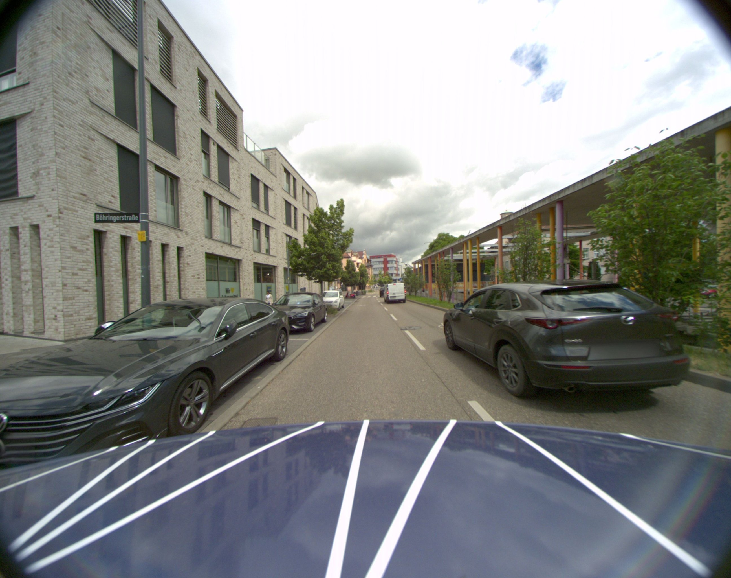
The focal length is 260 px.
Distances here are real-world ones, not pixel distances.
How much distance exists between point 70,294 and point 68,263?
3.13ft

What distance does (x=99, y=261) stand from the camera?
29.0 ft

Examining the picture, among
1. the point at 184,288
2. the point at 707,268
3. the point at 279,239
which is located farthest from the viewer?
the point at 279,239

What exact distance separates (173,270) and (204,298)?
2.49 metres

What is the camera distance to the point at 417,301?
73.7ft

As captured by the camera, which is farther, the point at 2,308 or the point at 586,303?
the point at 2,308

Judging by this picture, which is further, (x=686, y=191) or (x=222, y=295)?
(x=222, y=295)

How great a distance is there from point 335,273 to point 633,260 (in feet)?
41.3

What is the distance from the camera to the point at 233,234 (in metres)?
17.0

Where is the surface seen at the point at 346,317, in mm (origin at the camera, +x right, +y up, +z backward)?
(-1214, -1521, -15459)

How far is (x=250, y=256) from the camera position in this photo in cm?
1897

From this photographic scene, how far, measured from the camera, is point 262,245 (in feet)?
68.1

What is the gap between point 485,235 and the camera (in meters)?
22.8

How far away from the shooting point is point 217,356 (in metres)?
3.35

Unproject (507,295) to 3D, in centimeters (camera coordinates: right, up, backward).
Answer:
(205, -5, -373)

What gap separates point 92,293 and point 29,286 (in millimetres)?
1413

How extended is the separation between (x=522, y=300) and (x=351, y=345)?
4885 mm

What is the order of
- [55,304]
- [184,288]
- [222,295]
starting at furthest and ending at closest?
[222,295] → [184,288] → [55,304]

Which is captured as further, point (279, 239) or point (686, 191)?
point (279, 239)

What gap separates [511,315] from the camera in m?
3.85

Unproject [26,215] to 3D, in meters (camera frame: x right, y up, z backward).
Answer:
(-10.24, 2.28, -7.71)

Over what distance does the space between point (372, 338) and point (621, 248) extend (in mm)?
6407

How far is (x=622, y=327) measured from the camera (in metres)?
2.32
